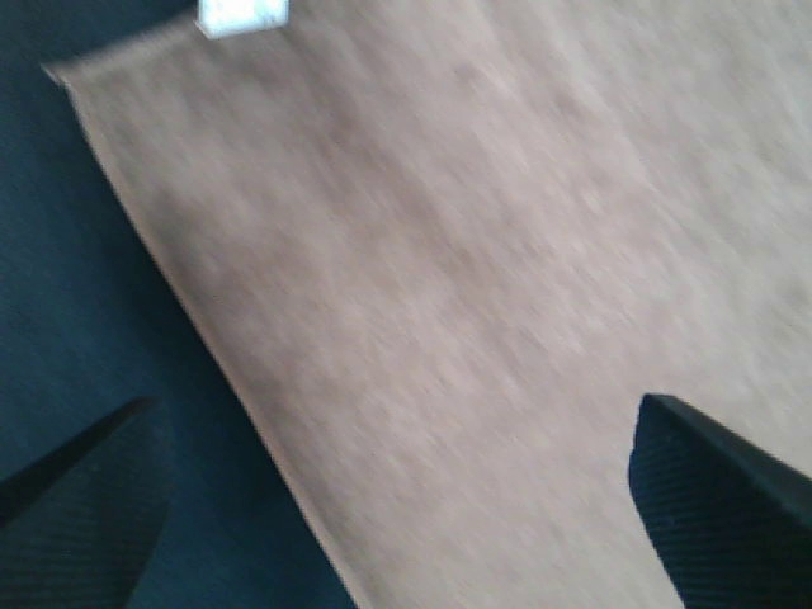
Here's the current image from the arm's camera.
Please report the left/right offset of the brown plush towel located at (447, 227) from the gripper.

0.020 metres right

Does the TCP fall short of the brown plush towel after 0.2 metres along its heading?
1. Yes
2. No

2. No

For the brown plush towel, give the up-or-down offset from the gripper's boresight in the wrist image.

0.002 metres up

